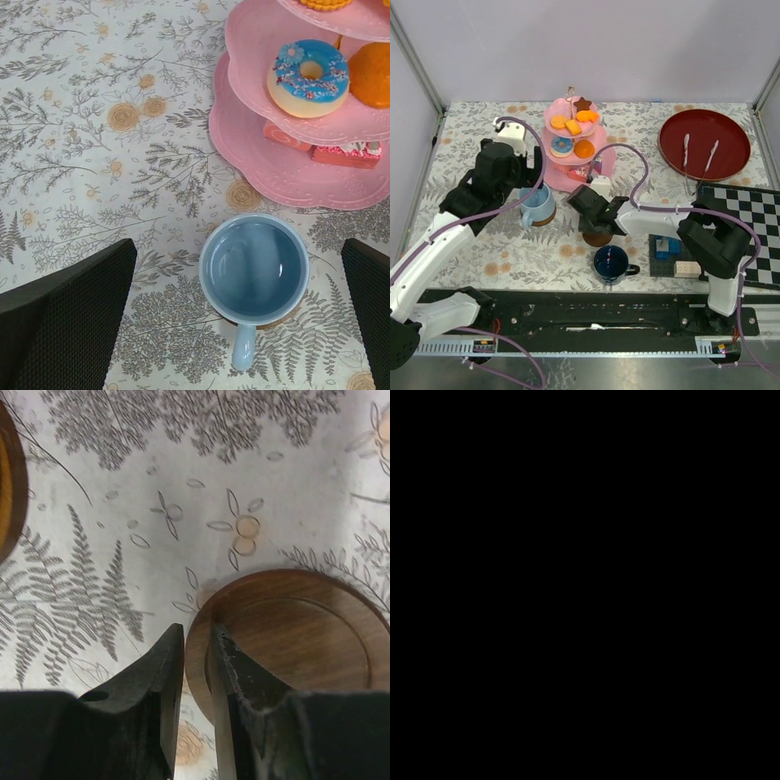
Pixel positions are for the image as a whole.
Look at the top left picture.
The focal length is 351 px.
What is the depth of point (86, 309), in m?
0.101
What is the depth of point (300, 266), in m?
0.288
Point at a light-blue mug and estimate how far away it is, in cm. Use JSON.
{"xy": [254, 268], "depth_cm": 32.5}
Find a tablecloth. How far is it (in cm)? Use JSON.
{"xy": [21, 122], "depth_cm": 43.6}
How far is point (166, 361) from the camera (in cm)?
35.7
